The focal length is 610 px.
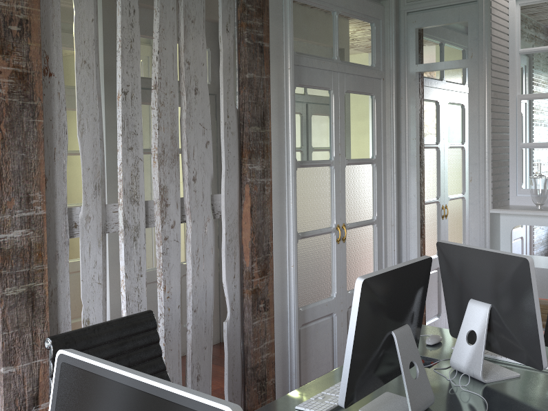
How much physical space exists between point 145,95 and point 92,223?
87.8 inches

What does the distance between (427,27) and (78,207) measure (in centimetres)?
279

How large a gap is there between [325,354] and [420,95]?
194 cm

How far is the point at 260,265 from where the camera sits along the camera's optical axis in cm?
317

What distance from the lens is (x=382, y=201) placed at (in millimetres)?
4206

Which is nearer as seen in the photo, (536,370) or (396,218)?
(536,370)

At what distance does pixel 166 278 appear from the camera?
108 inches

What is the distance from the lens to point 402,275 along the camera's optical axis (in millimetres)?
2012

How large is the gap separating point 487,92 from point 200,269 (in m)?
2.22

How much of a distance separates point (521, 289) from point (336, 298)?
1734mm

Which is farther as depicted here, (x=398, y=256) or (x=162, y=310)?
(x=398, y=256)

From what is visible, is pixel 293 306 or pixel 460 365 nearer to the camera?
pixel 460 365

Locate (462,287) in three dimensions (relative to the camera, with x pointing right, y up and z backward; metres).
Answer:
(0.75, -0.33, -2.43)

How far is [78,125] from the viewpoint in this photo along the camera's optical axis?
2.36 m

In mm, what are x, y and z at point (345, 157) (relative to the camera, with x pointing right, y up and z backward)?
(456, 305, -3859)

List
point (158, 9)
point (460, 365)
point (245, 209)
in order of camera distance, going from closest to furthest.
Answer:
point (460, 365) < point (158, 9) < point (245, 209)

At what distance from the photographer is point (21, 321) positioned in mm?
2185

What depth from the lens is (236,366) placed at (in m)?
3.13

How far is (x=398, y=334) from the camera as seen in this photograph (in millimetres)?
2004

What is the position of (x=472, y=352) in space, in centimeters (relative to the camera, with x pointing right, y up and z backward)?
(75, -55, -232)

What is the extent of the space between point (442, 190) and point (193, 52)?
2.85 metres

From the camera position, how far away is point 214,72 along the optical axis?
16.4 ft

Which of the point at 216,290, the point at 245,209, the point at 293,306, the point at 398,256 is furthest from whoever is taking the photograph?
the point at 216,290
